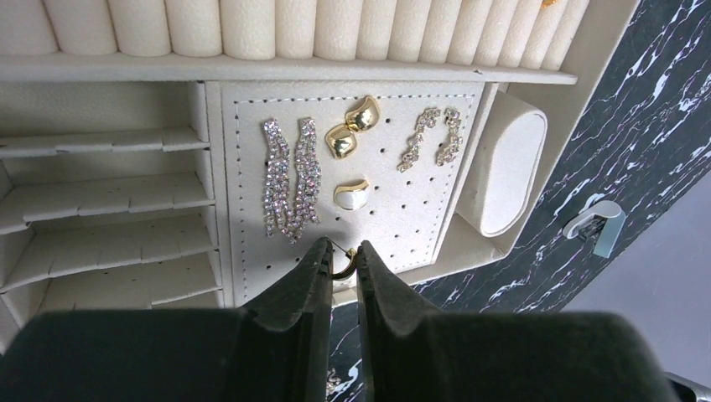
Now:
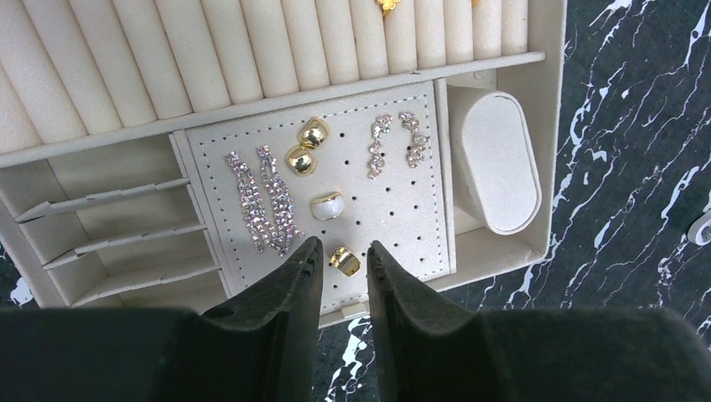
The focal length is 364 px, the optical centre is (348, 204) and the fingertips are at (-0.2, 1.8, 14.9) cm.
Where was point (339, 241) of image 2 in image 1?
[350, 230]
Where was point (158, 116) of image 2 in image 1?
[175, 49]
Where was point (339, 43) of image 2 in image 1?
[416, 15]
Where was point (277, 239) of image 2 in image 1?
[292, 224]
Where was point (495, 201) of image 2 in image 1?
[492, 207]
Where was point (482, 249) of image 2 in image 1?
[458, 243]
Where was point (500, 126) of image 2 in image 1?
[526, 142]
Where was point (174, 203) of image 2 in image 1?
[162, 165]
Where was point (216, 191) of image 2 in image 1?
[239, 163]
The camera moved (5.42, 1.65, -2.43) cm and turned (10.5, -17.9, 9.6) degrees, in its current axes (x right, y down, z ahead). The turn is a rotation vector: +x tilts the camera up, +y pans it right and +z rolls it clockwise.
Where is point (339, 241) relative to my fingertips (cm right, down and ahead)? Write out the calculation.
Match in image 1: (350, 230)
Lens distortion: small
Without the rotation = (350, 230) rotated by (-10.5, 17.9, -9.6) degrees = (480, 291)
Disparity in x = 480 - 339 = 141 px
Pixels from centre = 480 - 348 = 132 px
Depth = (focal length · move right - pixels from centre · move ahead) / disparity = (364 · 5.42 - 132 · (-2.43)) / 141 = (1972.88 - (-320.76)) / 141 = 2293.64 / 141 = 16.3 cm
Right of the camera = (x - centre x) · depth / focal length = (339 - 348) · 16.3 / 364 = -0.4 cm
Down from the camera = (y - centre y) · depth / focal length = (241 - 204) · 16.3 / 364 = 1.7 cm
From the fingertips = (right, down, depth) - fingertips = (-0.4, 1.7, 16.3) - (-0.2, 1.8, 14.9) = (-0.2, -0.1, 1.4) cm
Between the fingers? maybe
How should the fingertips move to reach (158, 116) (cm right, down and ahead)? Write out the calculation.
Match in image 1: (175, 49)
Lens distortion: small
Without the rotation = (175, 49) rotated by (-10.5, 17.9, -9.6) degrees = (290, 151)
Disparity in x = 290 - 158 = 132 px
Pixels from centre = 290 - 348 = -58 px
Depth = (focal length · move right - pixels from centre · move ahead) / disparity = (364 · 5.42 - (-58) · (-2.43)) / 132 = (1972.88 - 140.94) / 132 = 1831.94 / 132 = 13.9 cm
Right of the camera = (x - centre x) · depth / focal length = (158 - 348) · 13.9 / 364 = -7.3 cm
Down from the camera = (y - centre y) · depth / focal length = (116 - 204) · 13.9 / 364 = -3.4 cm
From the fingertips = (right, down, depth) - fingertips = (-7.3, -3.4, 13.9) - (-0.2, 1.8, 14.9) = (-7.1, -5.2, -1.0) cm
Between the fingers? no
